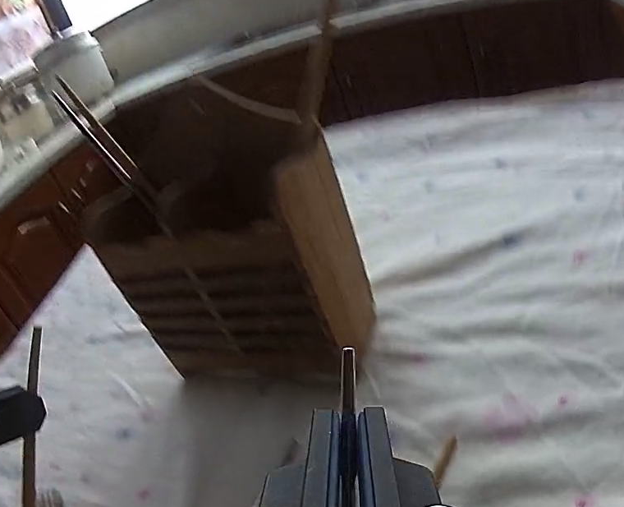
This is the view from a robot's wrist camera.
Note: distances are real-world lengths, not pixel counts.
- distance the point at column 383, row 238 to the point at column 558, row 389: 0.198 meters
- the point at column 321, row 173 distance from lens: 0.269 meters
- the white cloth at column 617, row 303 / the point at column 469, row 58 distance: 1.066 meters
